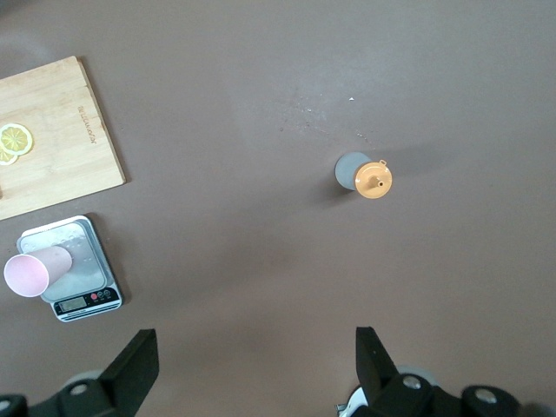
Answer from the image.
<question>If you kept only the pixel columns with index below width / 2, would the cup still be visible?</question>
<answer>yes</answer>
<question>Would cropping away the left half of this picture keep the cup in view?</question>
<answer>no</answer>
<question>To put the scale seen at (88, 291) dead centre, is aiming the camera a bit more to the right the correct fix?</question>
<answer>no</answer>
